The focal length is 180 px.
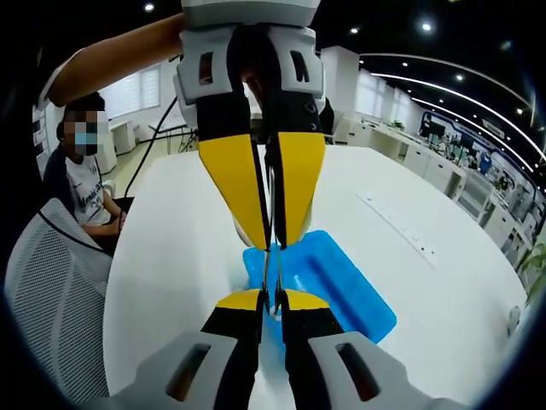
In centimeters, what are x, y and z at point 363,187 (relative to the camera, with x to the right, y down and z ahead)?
(26.4, -6.5, 49.6)

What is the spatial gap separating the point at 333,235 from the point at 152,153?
11.957 feet

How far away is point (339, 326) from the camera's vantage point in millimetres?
62

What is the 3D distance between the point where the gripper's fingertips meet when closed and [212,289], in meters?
0.13

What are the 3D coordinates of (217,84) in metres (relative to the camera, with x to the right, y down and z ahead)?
(-0.025, -0.054, 0.063)

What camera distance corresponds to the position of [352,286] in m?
0.20

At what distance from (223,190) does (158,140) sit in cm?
477.3

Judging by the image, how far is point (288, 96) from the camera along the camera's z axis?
0.227 ft

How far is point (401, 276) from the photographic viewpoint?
0.789ft

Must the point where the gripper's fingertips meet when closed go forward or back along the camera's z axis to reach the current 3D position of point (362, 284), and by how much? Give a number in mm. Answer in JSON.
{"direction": "forward", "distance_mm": 56}

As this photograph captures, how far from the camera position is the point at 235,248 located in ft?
0.90

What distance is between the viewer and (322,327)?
0.205 feet

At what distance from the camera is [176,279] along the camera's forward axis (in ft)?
0.70

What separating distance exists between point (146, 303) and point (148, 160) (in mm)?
3242

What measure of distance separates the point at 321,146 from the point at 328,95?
4.37 meters

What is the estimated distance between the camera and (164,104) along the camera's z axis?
307.8cm

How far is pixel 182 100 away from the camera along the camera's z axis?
0.203 ft

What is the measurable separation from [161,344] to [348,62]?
4963mm

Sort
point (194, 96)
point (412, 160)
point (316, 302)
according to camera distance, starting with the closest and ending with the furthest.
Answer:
point (194, 96)
point (316, 302)
point (412, 160)

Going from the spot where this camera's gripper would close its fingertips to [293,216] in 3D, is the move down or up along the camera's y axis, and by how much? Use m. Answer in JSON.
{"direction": "up", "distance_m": 0.059}

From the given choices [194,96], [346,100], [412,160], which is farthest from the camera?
[346,100]

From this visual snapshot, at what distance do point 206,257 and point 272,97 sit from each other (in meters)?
0.24

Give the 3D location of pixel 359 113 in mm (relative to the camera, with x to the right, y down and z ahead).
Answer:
(2352, -2672, 4126)

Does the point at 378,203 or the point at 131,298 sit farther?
the point at 378,203

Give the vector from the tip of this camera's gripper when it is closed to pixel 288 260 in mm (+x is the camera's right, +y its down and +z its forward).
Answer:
(16, 13, 128)

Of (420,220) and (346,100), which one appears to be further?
(346,100)

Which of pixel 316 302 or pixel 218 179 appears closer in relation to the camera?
pixel 218 179
